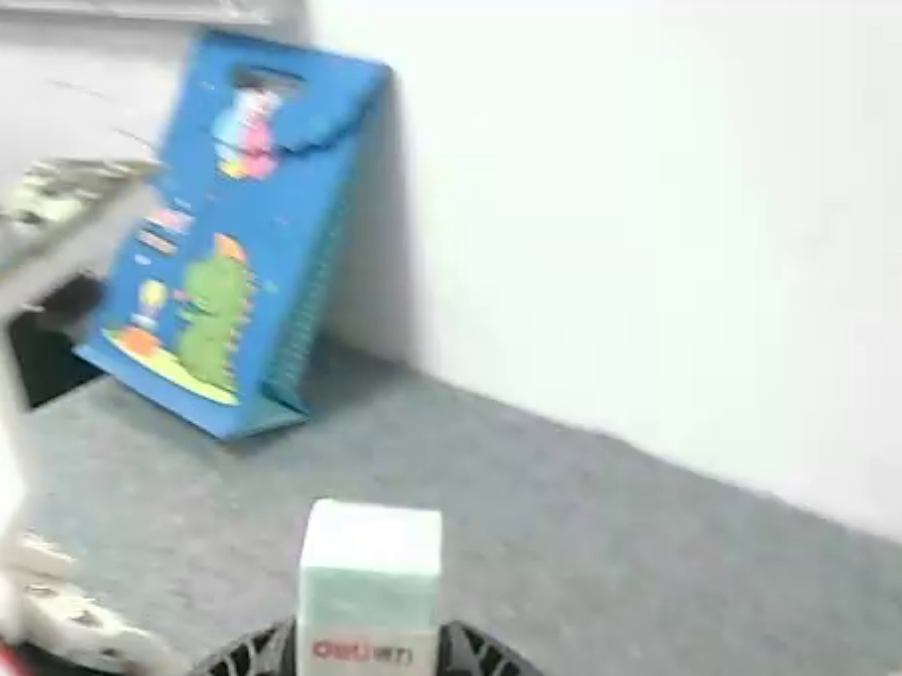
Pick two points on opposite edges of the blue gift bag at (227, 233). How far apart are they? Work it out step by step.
Physical size: about 26.2 cm
Edges: (181, 416), (276, 43)
Size in the image = sqrt((276 - 181)^2 + (416 - 43)^2) = 385 px
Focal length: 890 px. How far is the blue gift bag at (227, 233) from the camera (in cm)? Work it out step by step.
Depth = focal length * physical size / size in the image = 890 * 26.2 / 385 = 60.6 cm
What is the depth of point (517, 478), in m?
0.544
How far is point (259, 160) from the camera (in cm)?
61.5
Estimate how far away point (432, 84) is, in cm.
56.7
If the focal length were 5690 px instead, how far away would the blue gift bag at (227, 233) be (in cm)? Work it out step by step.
Depth = focal length * physical size / size in the image = 5690 * 26.2 / 385 = 387.2 cm
